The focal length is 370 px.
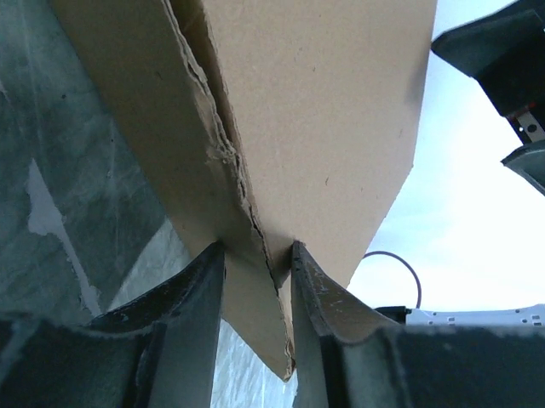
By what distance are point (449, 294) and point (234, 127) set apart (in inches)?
36.19

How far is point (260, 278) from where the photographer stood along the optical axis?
0.137m

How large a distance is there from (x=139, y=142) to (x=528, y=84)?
10.62 inches

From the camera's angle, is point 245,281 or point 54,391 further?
point 245,281

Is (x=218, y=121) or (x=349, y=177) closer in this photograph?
(x=218, y=121)

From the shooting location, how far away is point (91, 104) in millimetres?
116

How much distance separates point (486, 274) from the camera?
31.79 inches

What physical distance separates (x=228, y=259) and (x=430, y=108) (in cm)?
63.7

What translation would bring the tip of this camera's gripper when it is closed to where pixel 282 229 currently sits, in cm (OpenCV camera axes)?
(1.0, -0.9, -1.8)

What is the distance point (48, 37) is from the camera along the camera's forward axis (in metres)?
0.100

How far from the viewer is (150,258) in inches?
6.06

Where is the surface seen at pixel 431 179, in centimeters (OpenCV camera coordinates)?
(31.9, -4.8, 73.6)

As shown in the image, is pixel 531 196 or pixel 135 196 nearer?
pixel 135 196

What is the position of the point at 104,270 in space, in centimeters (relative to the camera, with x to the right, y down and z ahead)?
(-5.9, 2.4, 12.8)

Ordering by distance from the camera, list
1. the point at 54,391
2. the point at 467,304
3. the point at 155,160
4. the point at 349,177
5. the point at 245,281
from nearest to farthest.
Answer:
the point at 54,391 → the point at 155,160 → the point at 245,281 → the point at 349,177 → the point at 467,304

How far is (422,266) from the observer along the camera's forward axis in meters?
0.854

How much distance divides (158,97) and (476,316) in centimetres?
56.9

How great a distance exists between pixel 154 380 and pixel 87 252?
0.260 ft

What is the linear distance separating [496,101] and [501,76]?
18 mm

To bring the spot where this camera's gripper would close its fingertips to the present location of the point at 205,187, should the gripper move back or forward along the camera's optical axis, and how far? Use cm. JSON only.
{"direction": "back", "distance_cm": 3.6}

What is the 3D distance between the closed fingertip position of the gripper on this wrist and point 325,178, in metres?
0.040

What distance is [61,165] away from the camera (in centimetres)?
10.8

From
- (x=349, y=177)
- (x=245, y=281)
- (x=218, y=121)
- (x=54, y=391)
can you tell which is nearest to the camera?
(x=54, y=391)

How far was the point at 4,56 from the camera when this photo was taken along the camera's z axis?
3.51 inches

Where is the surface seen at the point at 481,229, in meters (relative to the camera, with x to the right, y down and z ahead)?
(0.433, 0.054, 0.757)

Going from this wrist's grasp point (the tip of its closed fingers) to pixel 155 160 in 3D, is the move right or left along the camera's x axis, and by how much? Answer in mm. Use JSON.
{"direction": "left", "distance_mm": 34}

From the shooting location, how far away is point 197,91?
8.6 cm
